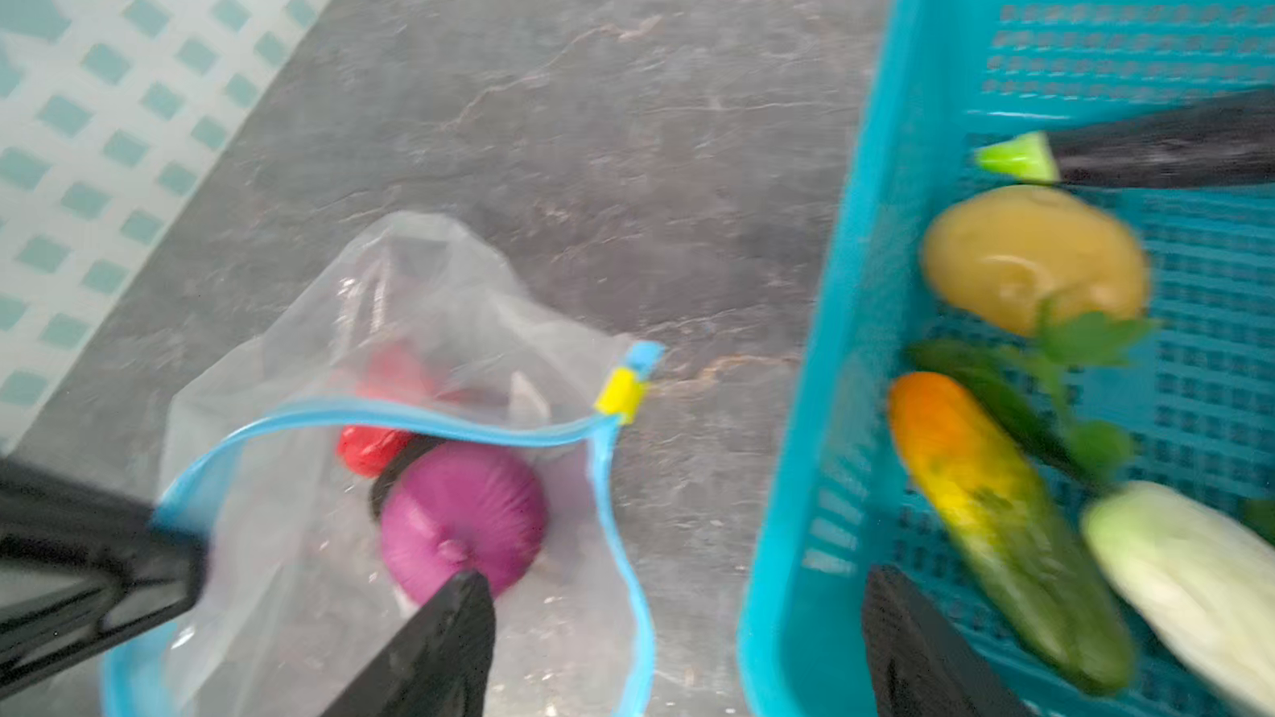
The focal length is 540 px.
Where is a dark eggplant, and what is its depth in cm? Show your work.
Pixel: (1267, 133)
Endpoints: (1178, 107), (1191, 187)
Size in the image = sqrt((1191 - 1178)^2 + (187 - 107)^2) = 81 px
True size: about 3.7 cm
Depth = focal length * true size / size in the image = 540 * 3.7 / 81 = 24.7 cm
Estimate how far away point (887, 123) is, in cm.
23.3
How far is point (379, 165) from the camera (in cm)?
49.0
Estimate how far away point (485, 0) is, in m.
0.536
